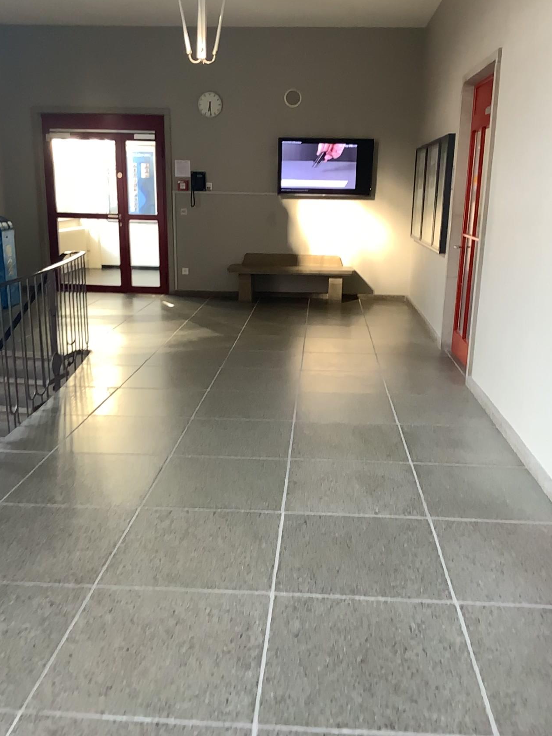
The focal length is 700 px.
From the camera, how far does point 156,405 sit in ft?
15.9

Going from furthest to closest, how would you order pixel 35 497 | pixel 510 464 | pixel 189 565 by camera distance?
pixel 510 464
pixel 35 497
pixel 189 565

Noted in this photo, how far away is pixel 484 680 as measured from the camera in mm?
2199

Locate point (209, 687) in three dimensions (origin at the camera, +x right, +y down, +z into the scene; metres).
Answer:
(-0.21, 0.99, 2.16)

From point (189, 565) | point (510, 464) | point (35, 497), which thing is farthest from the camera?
point (510, 464)

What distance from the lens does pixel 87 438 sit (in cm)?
422

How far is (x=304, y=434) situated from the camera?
434cm

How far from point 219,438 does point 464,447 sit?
1.48 m

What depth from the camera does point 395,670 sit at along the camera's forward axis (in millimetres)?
2245

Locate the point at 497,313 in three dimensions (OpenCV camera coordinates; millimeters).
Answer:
(1504, -368, 4718)

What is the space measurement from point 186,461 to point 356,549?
1.28 m

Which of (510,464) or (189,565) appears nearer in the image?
(189,565)

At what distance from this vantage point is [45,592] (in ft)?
8.70

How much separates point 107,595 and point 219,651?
54 cm

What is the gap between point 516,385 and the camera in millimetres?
4175

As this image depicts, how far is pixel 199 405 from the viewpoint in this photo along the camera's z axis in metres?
4.85

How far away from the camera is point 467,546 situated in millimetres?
3006

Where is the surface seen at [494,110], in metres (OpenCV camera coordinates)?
(1.52, -1.79, 4.84)

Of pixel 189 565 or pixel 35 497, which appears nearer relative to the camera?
pixel 189 565

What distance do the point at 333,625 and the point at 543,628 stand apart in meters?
0.74

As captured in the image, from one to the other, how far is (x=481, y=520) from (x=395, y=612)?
89 centimetres

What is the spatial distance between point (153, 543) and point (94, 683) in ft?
2.87
